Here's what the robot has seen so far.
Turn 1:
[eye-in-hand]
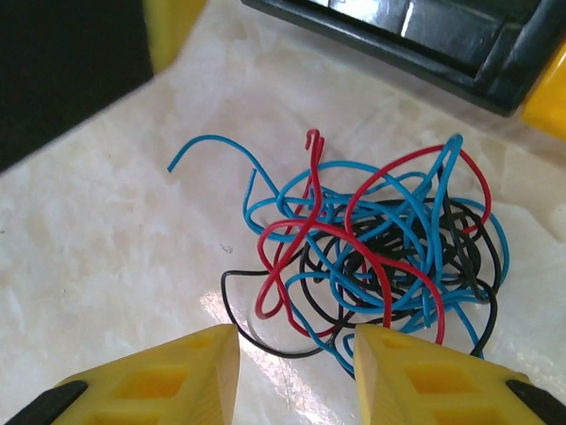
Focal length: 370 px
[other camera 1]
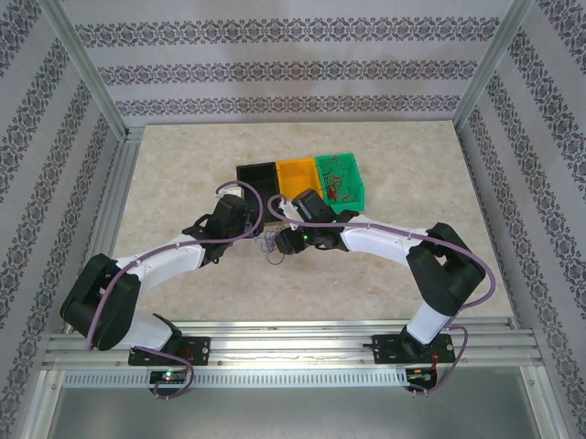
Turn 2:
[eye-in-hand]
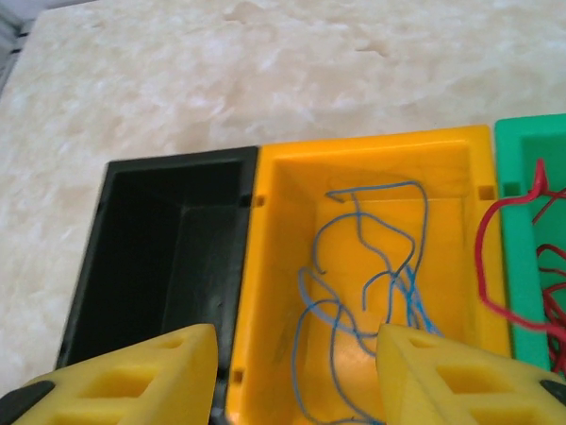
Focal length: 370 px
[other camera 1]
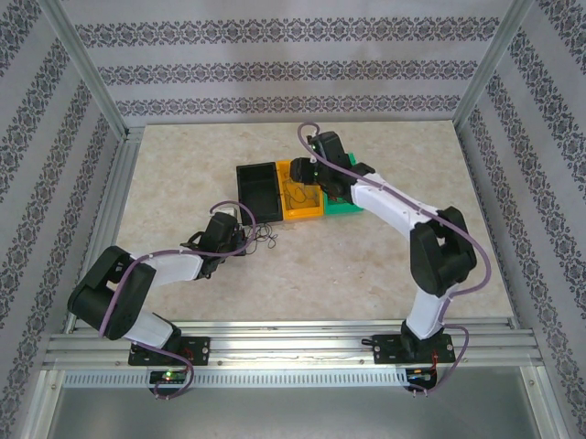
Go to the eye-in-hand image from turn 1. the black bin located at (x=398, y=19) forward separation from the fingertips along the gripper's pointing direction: 69 mm
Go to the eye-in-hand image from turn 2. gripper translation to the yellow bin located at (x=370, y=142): 39 mm right / 17 mm up / 118 mm forward
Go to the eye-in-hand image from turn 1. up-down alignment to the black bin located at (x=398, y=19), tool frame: 74 mm up
